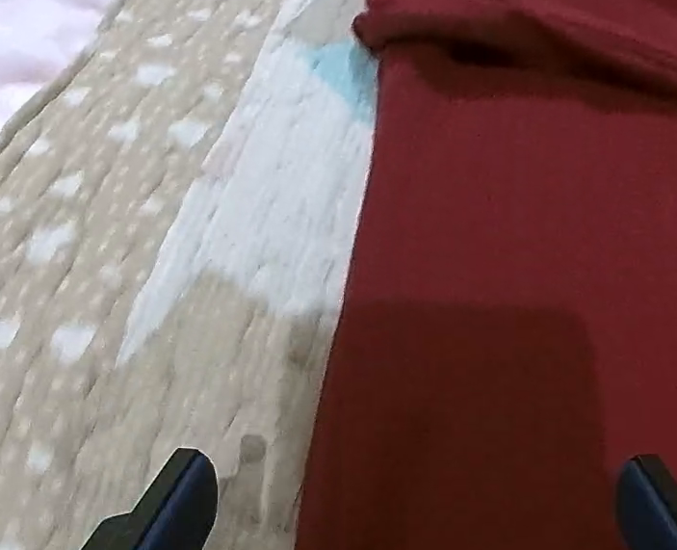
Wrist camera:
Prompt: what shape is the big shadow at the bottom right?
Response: roughly a rounded rectangle

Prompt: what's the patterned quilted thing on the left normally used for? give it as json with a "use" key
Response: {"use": "covering a bed and keeping warm"}

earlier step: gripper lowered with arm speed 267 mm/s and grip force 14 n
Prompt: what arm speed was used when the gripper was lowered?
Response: the arm speed was 267 mm/s.

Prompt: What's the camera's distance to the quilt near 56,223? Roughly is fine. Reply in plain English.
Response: 19 cm, roughly.

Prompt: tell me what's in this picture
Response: a dark red piece of fabric is laid over a beige and white patterned quilt, with two dark gripper tips at the bottom and a bit of pale pink fabric in the top left corner.

